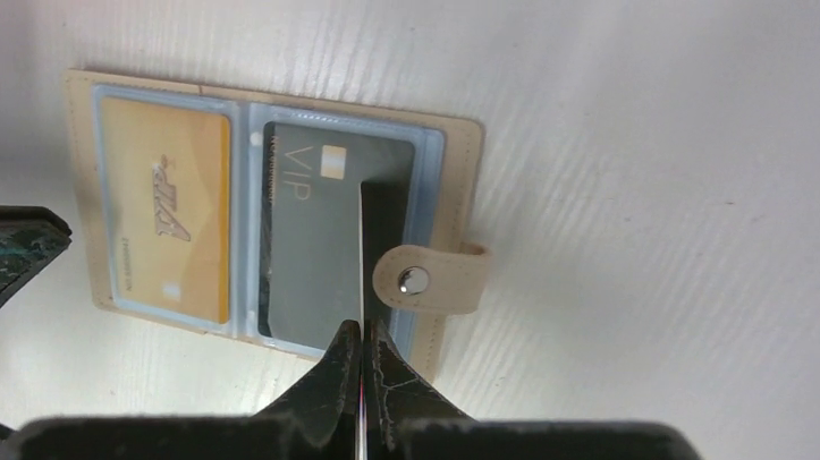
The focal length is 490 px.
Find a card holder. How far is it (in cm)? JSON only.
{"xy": [264, 198], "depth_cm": 18.2}
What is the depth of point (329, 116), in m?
0.168
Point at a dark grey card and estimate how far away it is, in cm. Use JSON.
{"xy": [324, 163], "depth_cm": 17.2}
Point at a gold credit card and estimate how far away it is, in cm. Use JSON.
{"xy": [163, 142], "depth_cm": 18.5}
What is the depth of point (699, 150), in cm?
14.8
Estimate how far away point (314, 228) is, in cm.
18.1
